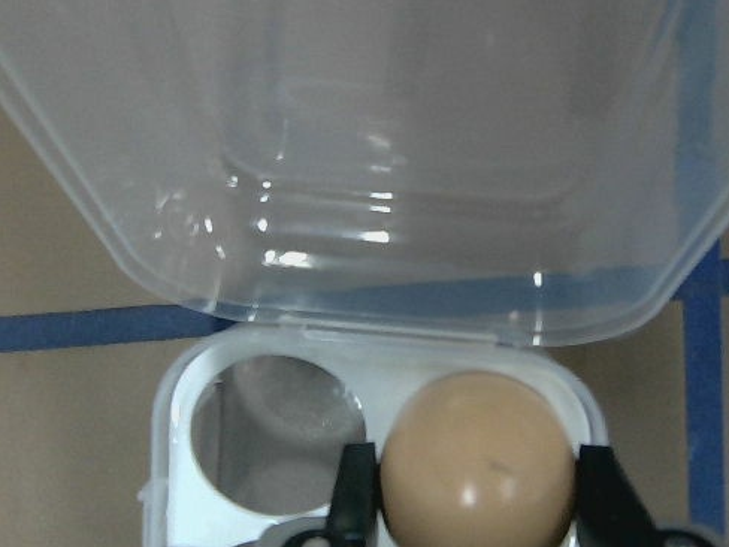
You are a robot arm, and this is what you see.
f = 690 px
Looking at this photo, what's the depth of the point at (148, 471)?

Somewhere near 0.20 m.

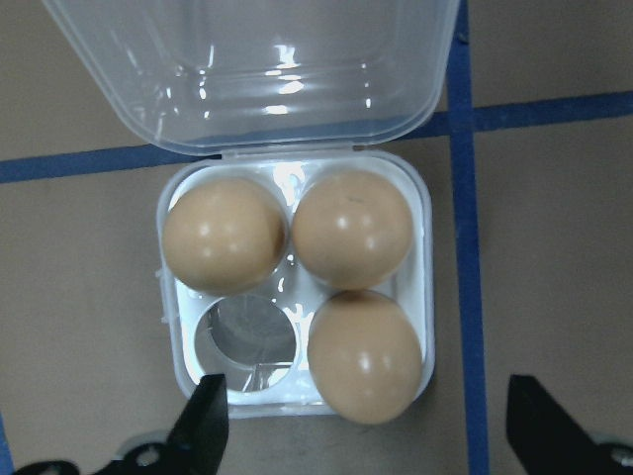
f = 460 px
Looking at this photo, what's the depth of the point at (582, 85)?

Somewhere near 0.19 m.

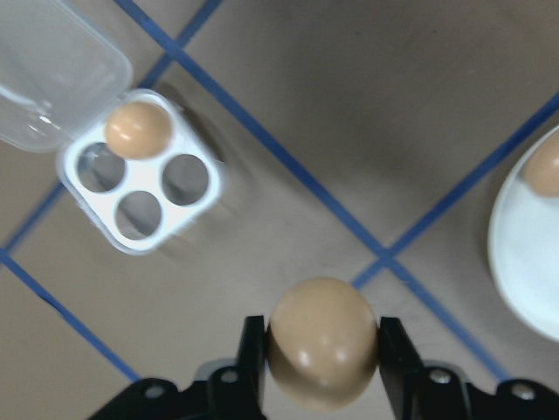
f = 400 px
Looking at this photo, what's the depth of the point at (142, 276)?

Somewhere near 0.35 m.

